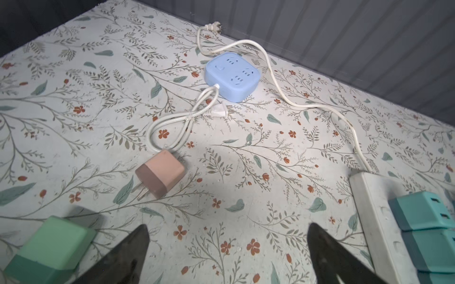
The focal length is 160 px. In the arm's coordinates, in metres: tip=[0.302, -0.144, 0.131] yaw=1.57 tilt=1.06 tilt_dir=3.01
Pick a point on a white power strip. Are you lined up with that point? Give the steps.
White power strip: pixel (375, 188)
Spot straight below the gripper: (204, 244)
Gap right in the image: about 0.261 m
Gap up in the image: about 0.068 m
Image right, in the arm's axes = (cos(yaw), sin(yaw)) = (cos(1.57), sin(1.57)) = (0.001, 1.000)
Image up, in the arm's axes = (-sin(yaw), cos(yaw)) = (-1.000, 0.001)
Move = gap right * image right + gap up * image up = 0.261 * (0.001, 1.000) + 0.068 * (-1.000, 0.001) = (-0.068, 0.261) m
Target = tip + move = (0.302, -0.144) + (-0.068, 0.261) = (0.234, 0.117) m
Distance to move = sqrt((-0.068)^2 + 0.261^2) = 0.270 m
Lined up (within 0.02 m)? 0.270 >= 0.02, so no
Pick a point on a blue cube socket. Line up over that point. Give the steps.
Blue cube socket: pixel (229, 72)
Spot straight below the gripper: (204, 244)
Gap right in the image: about 0.029 m
Gap up in the image: about 0.272 m
Image right, in the arm's axes = (cos(yaw), sin(yaw)) = (cos(1.57), sin(1.57)) = (0.001, 1.000)
Image up, in the arm's axes = (-sin(yaw), cos(yaw)) = (-1.000, 0.001)
Move = gap right * image right + gap up * image up = 0.029 * (0.001, 1.000) + 0.272 * (-1.000, 0.001) = (-0.272, 0.029) m
Target = tip + move = (0.302, -0.144) + (-0.272, 0.029) = (0.030, -0.115) m
Distance to move = sqrt((-0.272)^2 + 0.029^2) = 0.274 m
Lined up already (within 0.02 m)? 0.274 >= 0.02, so no
